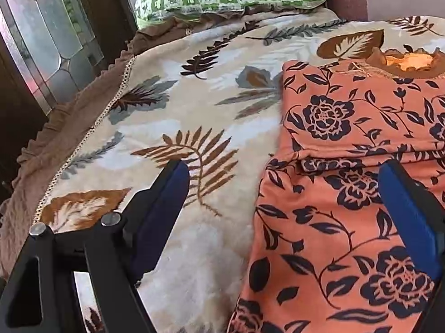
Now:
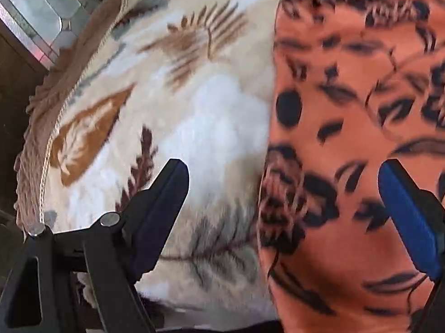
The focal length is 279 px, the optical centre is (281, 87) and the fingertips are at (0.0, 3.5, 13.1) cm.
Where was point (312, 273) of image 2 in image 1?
out of view
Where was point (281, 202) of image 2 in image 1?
out of view
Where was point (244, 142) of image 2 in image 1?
[221, 288]
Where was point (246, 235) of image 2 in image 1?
out of view
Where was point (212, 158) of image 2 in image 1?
[194, 290]
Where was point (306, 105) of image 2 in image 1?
[273, 271]
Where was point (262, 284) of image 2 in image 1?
out of view
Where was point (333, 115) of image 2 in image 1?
[292, 284]
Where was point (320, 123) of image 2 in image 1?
[281, 288]
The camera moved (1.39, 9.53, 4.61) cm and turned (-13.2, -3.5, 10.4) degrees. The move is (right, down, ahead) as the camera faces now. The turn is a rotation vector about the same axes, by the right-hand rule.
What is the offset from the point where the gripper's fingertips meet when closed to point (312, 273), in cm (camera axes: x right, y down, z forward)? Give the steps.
In image 1: out of view, so can't triangulate
Estimated depth ≈ 13.5 cm
Right of the camera ≈ 1.8 cm
Down from the camera ≈ 10.8 cm
Offset = (right, down, depth) - fingertips = (1.8, 10.8, 13.5) - (0.0, 3.5, 13.1) = (1.8, 7.3, 0.4) cm
Would closing now pinch that exact spot? no
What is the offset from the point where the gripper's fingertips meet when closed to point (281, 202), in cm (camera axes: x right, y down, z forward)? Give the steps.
In image 1: out of view, so can't triangulate
Estimated depth ≈ 15.5 cm
Right of the camera ≈ 0.1 cm
Down from the camera ≈ 6.8 cm
Offset = (right, down, depth) - fingertips = (0.1, 6.8, 15.5) - (0.0, 3.5, 13.1) = (0.1, 3.3, 2.4) cm
Would closing now pinch that exact spot? no
